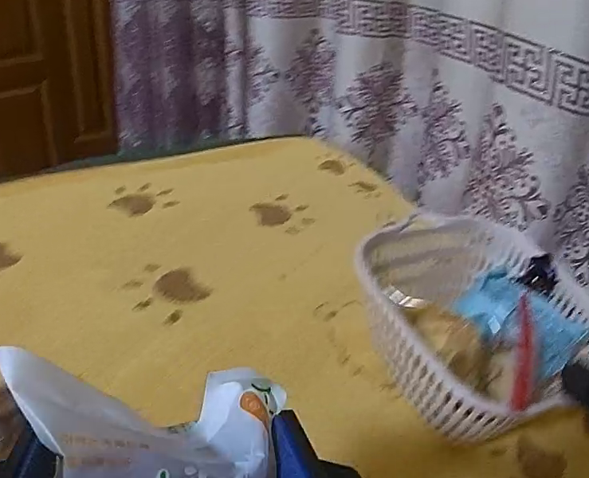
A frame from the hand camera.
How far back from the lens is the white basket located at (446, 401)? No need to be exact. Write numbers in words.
Twenty-four centimetres.

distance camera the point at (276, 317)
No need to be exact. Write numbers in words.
Thirty-six centimetres.

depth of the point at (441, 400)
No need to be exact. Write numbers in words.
Twenty-five centimetres.

